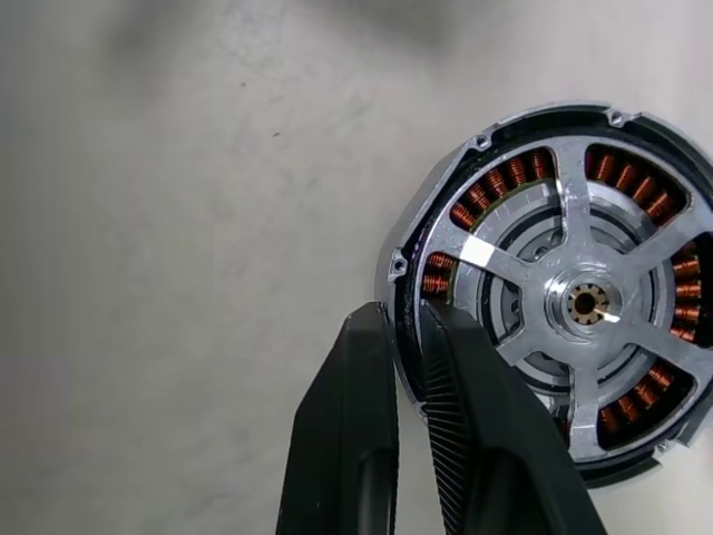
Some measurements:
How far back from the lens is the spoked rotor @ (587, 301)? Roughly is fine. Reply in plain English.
Its depth is about 10 cm.
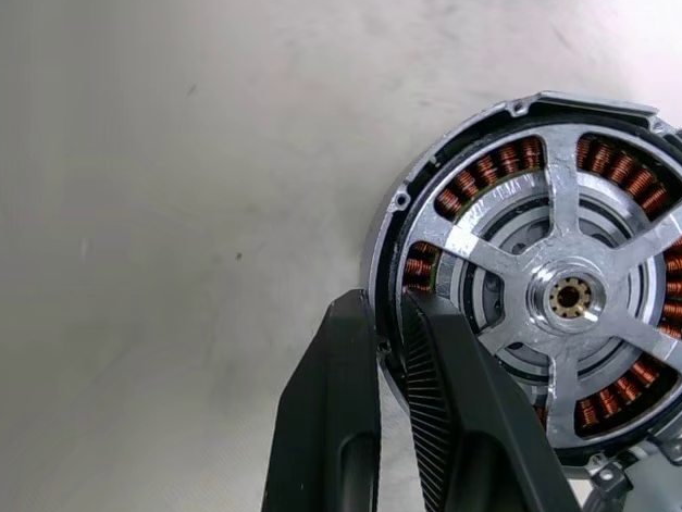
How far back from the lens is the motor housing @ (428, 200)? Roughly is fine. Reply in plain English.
Its depth is about 10 cm.
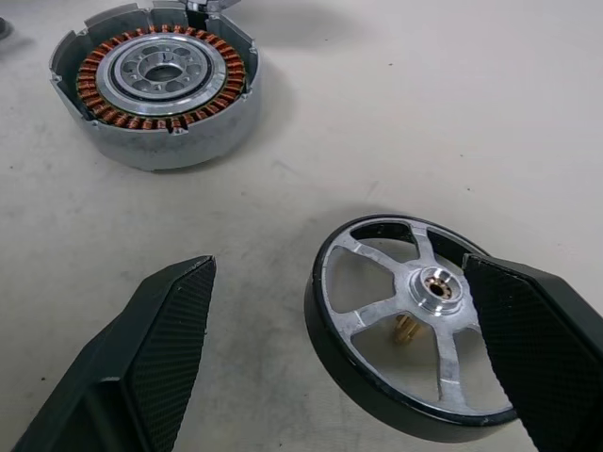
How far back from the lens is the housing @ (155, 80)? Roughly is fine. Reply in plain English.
Its depth is about 17 cm.
